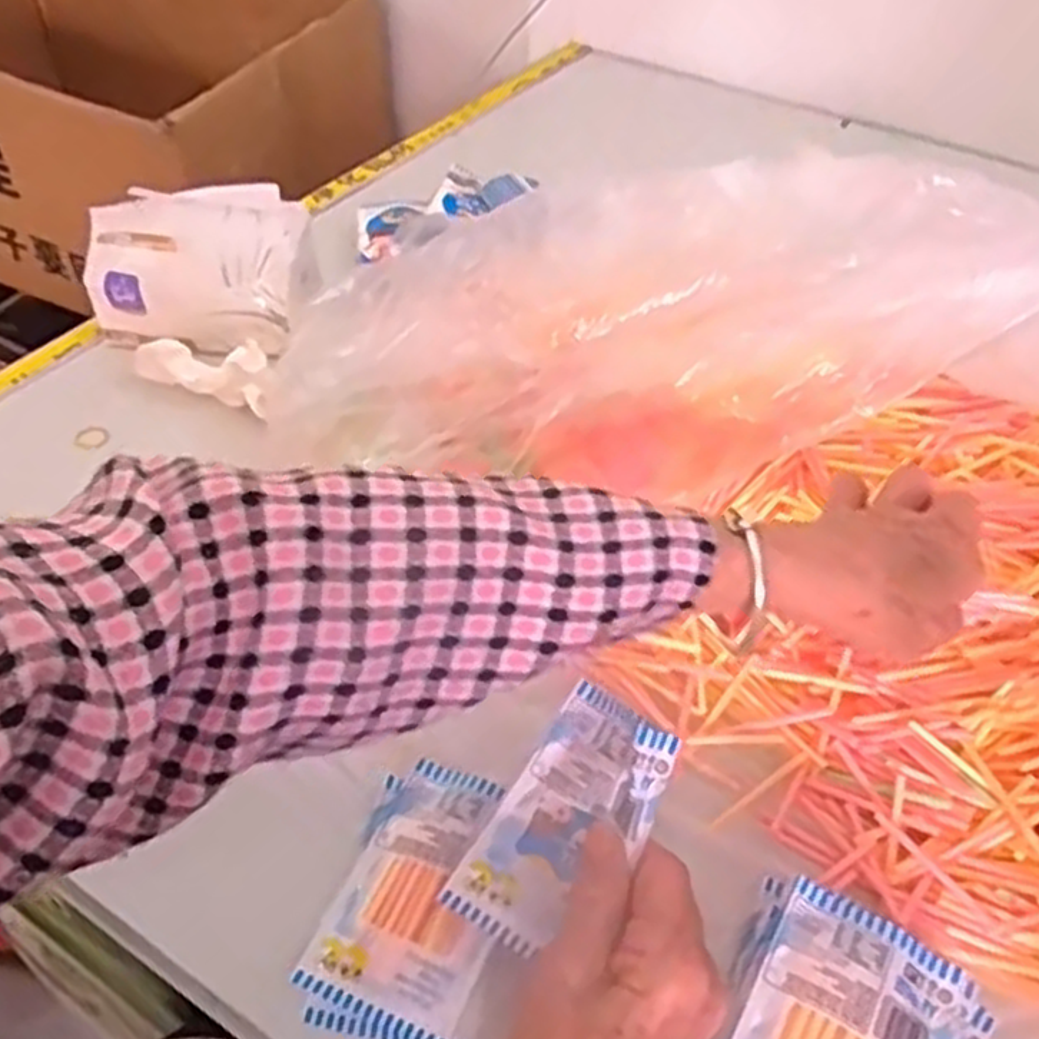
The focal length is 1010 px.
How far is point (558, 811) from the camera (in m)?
0.37
